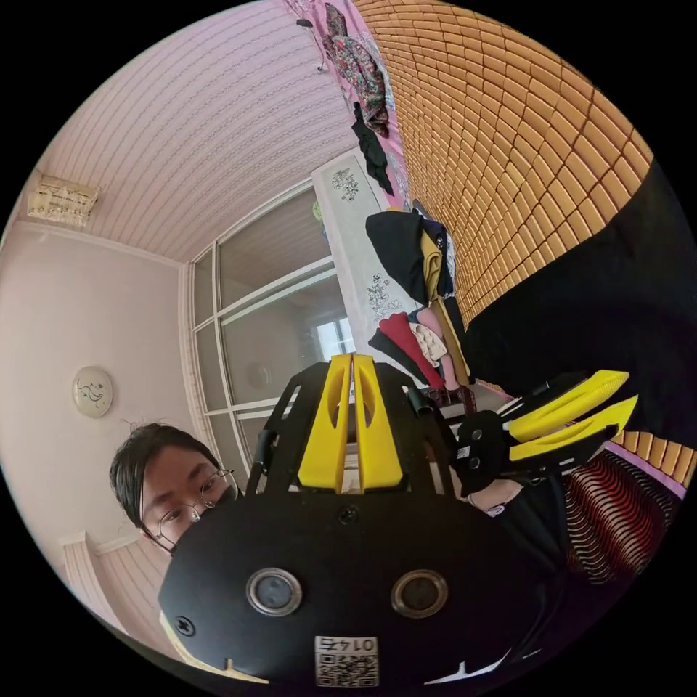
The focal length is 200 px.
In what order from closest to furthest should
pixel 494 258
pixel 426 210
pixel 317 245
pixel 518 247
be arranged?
pixel 518 247 → pixel 494 258 → pixel 426 210 → pixel 317 245

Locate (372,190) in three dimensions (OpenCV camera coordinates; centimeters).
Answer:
(14.6, -108.9, 108.4)

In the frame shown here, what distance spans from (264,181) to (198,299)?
144.8 cm

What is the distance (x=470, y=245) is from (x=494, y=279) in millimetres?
120

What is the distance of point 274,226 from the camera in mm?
1550

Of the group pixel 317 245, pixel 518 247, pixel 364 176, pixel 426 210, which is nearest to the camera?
pixel 518 247

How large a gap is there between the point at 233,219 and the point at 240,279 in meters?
0.639

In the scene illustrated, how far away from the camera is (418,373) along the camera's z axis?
2.512 ft

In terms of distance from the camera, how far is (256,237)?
1613mm

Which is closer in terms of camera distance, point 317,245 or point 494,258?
point 494,258

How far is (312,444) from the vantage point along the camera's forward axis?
0.068 metres

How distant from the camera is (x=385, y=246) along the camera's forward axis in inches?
23.29

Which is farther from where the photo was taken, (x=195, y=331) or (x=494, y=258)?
(x=195, y=331)

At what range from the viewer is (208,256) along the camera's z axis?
1.814m

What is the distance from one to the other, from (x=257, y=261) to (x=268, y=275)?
0.227m

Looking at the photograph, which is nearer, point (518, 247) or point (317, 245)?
point (518, 247)

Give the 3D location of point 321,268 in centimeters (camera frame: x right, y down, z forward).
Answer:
(-19.7, -61.0, 135.1)

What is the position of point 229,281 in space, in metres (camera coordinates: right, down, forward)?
(-1.192, -0.735, 1.732)

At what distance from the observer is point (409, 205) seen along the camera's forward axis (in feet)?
2.489

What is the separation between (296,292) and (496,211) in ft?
4.656

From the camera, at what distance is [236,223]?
1.603 m

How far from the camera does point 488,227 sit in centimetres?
26.8

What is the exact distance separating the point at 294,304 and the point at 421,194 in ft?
3.813
